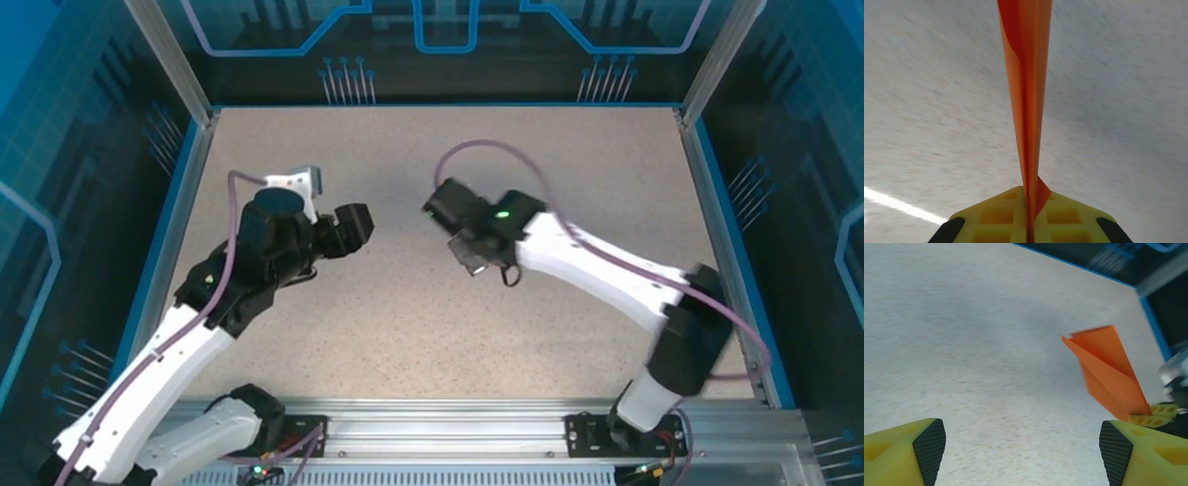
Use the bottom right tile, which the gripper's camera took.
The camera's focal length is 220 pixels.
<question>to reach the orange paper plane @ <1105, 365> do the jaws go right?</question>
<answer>Yes.</answer>
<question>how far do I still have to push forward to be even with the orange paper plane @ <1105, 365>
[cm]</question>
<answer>15.4 centimeters.</answer>
